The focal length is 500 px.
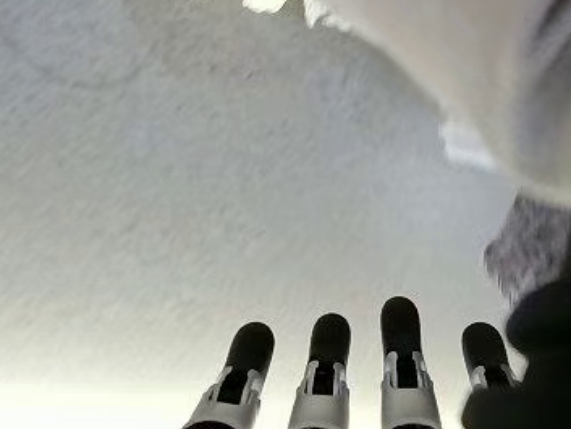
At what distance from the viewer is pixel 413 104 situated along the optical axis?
436 mm

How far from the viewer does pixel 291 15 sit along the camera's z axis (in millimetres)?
377

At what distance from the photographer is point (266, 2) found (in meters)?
0.365

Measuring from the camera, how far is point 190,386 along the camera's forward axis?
0.563 metres
